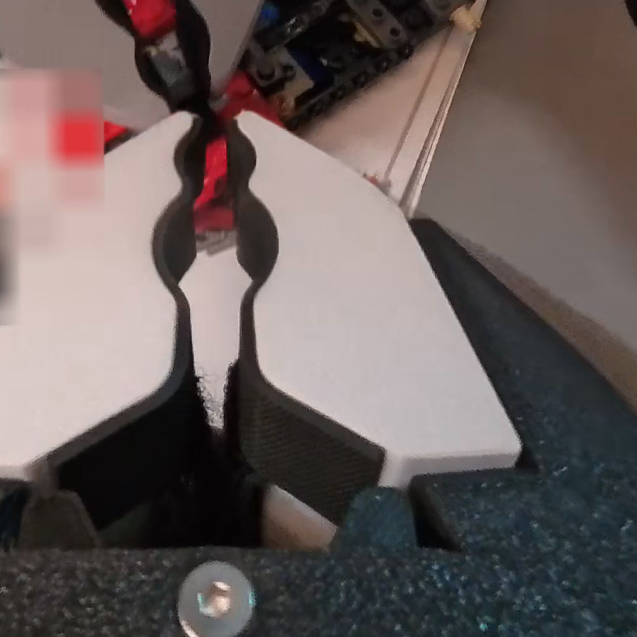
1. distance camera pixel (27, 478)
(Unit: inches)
2.5
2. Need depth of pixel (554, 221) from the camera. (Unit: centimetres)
18.6
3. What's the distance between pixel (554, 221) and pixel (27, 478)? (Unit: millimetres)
159
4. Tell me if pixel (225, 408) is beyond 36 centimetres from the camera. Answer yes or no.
no
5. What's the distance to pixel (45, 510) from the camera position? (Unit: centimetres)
6.2
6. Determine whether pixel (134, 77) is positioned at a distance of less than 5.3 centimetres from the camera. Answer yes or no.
no
